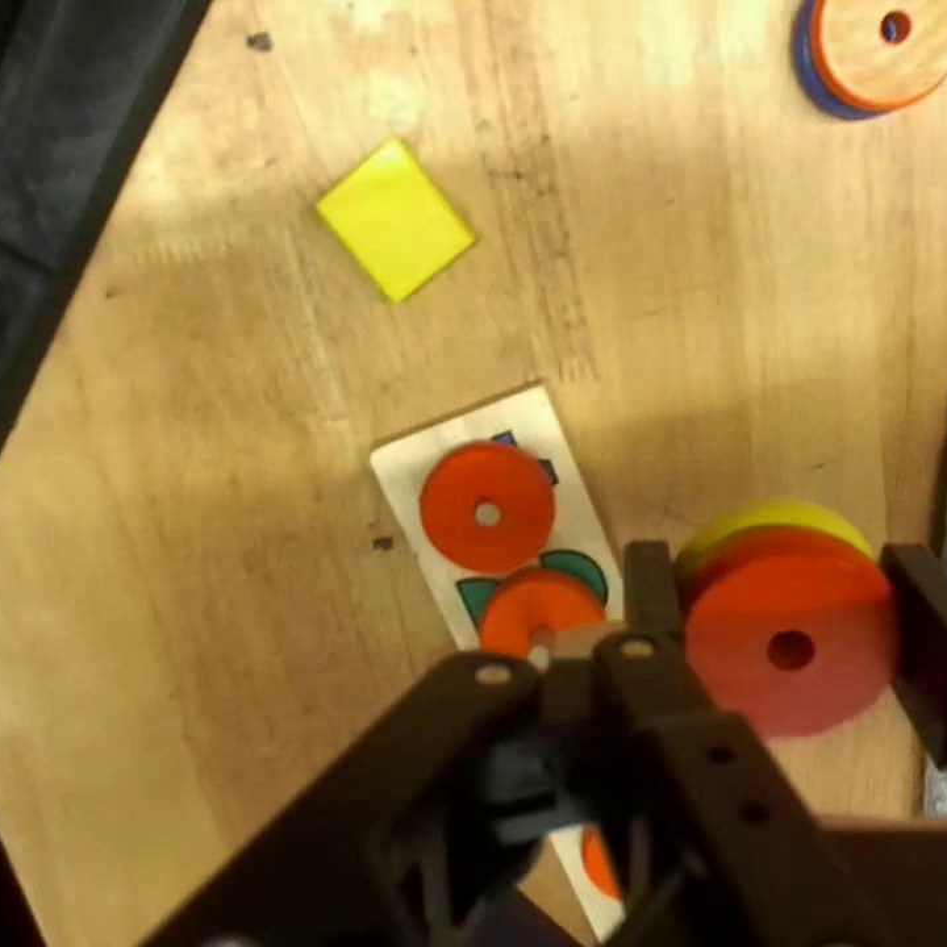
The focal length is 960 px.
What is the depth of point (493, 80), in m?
0.252
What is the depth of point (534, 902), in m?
0.329
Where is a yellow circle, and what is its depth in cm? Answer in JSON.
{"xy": [784, 516], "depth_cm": 15.9}
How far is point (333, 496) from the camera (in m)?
0.286
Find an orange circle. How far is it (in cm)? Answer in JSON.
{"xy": [791, 691], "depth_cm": 15.1}
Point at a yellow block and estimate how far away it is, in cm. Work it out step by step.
Pixel: (397, 222)
Endpoints: (352, 169), (438, 272)
Size in pixels = √((438 - 352)² + (272 - 169)²) = 134 px
Actual size ≈ 3.3 cm
Distance from the camera = focal length · actual size / size in pixels = 960 · 3.3 / 134 = 23.6 cm
